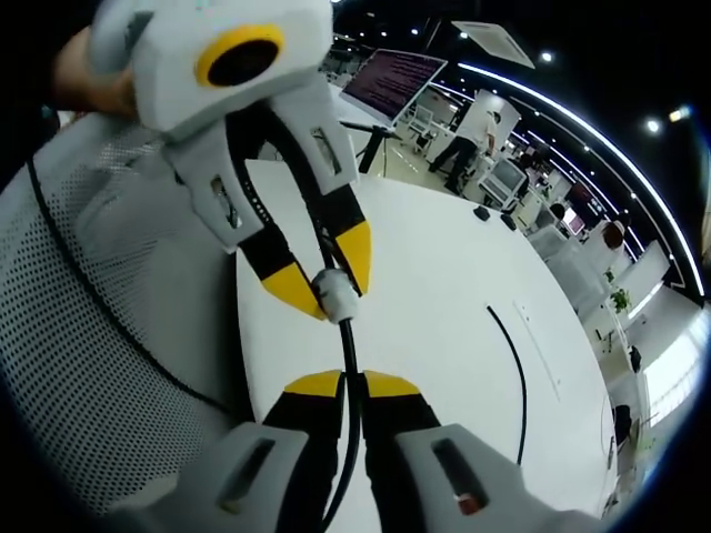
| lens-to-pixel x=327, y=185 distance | 11 centimeters |
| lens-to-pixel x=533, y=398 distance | 30 centimeters |
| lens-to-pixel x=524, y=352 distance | 38 centimeters |
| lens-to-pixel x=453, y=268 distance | 46 centimeters |
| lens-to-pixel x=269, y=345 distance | 23 centimeters |
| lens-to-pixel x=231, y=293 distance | 26 centimeters |
